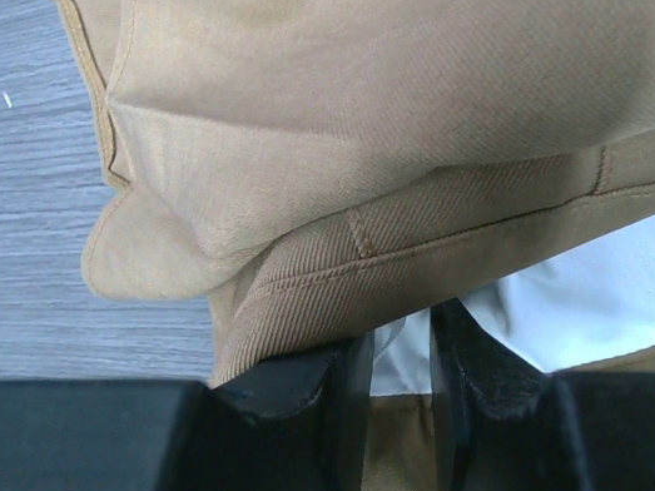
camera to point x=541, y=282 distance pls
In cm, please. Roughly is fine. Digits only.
14
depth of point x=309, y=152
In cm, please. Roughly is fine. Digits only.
10
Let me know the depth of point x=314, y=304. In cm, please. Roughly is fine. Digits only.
10
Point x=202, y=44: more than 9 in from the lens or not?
No.
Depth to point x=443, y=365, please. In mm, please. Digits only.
93
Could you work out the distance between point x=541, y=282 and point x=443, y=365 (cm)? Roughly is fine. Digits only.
6
